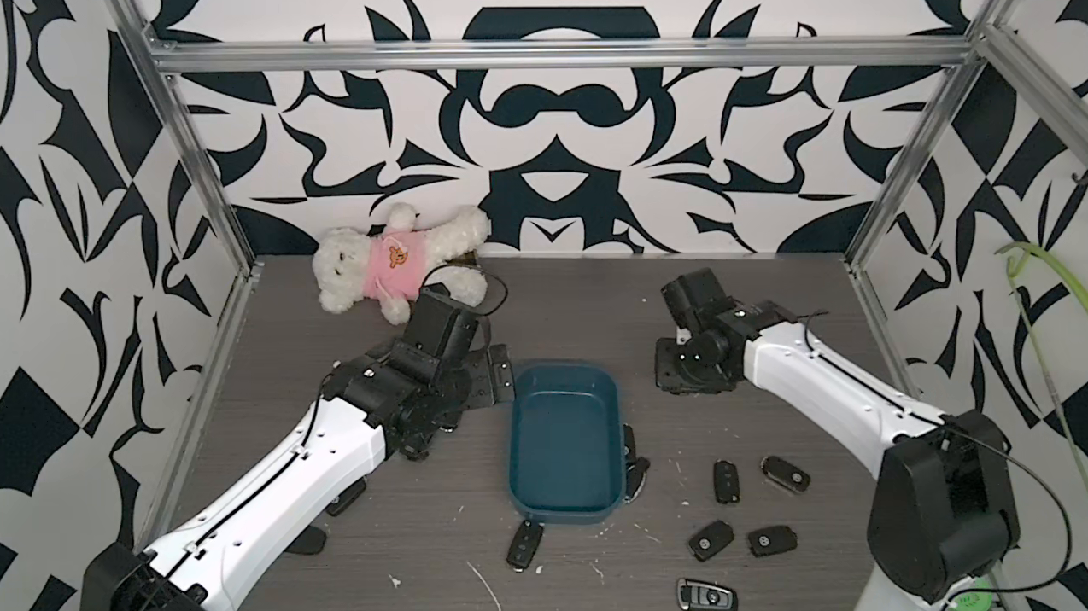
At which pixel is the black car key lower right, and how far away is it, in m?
(761, 541), 0.874 m
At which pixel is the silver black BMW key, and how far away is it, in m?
(693, 595), 0.830 m
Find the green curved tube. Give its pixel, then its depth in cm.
(1038, 248), 84.0 cm
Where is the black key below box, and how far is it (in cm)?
(528, 536), 87.9 cm
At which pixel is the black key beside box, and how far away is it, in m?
(636, 466), 0.950 m
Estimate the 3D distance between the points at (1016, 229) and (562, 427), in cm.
68.5
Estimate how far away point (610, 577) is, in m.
0.860
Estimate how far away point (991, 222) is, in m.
0.927
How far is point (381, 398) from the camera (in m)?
0.545
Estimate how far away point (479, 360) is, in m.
0.718
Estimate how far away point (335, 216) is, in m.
1.187
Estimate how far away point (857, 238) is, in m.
1.230
